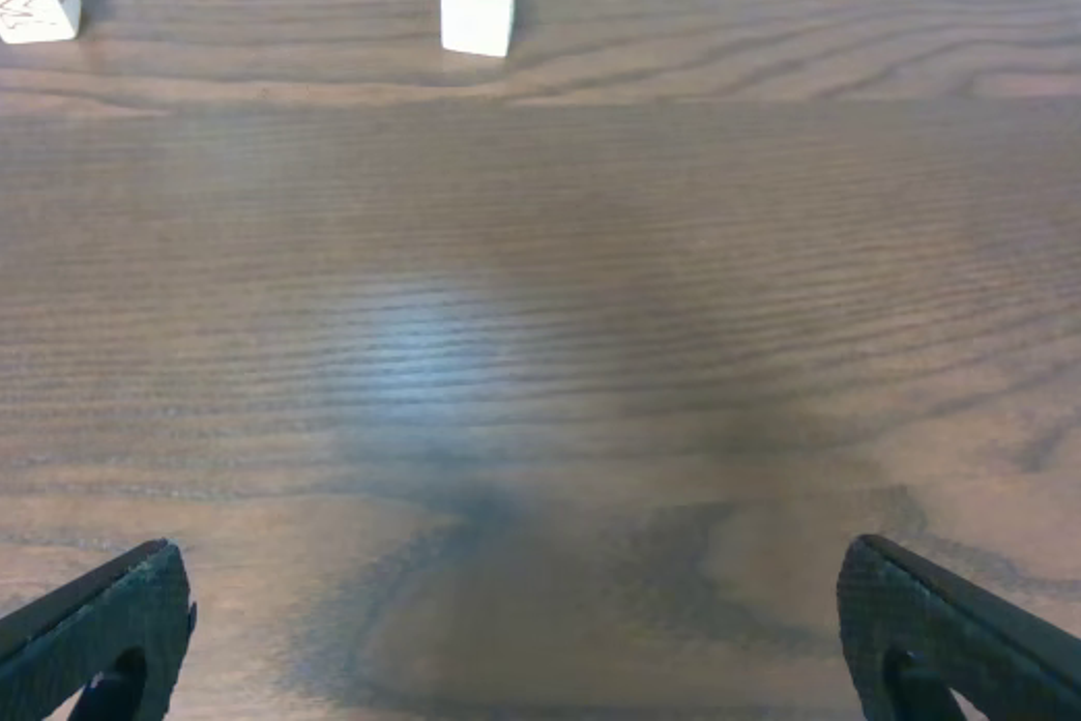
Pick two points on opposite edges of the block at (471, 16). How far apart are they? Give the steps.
Real span ≈ 3.1 cm
Endpoints: (442, 16), (512, 16)
Apparent span = 512 - 442 = 70 px
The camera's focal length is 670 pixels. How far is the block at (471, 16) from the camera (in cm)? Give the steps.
Depth = focal length · real span / apparent span = 670 · 3.1 / 70 = 29.7 cm
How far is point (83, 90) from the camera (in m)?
0.278
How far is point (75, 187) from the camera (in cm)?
25.1
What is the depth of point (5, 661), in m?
0.066
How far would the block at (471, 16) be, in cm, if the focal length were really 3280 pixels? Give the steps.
Depth = focal length · real span / apparent span = 3280 · 3.1 / 70 = 145.3 cm
